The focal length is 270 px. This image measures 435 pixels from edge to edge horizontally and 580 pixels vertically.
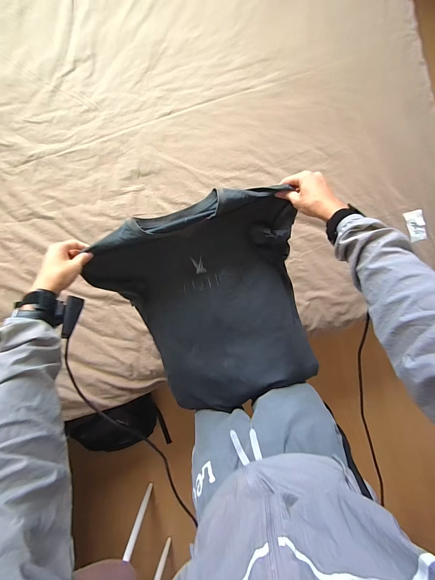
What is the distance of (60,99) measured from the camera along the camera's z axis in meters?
0.801

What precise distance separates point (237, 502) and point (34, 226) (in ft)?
2.975

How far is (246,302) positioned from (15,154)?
85.0cm

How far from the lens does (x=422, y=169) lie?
0.842m

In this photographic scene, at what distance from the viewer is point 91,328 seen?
834 millimetres

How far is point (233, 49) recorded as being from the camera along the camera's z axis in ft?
2.613

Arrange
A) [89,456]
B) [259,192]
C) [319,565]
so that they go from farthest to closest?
[89,456], [259,192], [319,565]

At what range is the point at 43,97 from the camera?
0.793 metres

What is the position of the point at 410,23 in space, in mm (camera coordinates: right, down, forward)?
(581, -802, 803)

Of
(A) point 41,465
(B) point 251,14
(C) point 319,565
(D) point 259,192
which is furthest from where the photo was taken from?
(B) point 251,14

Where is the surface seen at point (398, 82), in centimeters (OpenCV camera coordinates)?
(55.0, -62.7, 81.0)

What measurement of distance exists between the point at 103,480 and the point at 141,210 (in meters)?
1.346

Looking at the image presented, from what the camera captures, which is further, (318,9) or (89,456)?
(89,456)

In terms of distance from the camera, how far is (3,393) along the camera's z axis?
0.324m

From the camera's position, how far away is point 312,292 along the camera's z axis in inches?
33.88

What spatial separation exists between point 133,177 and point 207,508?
862mm

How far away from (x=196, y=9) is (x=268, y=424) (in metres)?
1.152

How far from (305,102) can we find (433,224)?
554 mm

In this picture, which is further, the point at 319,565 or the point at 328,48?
the point at 328,48

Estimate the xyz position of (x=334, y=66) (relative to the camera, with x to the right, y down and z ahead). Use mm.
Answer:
(360, -686, 822)

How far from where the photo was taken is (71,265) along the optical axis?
1.547 feet

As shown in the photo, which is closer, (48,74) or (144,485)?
(48,74)

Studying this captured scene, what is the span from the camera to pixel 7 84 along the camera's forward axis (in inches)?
30.93
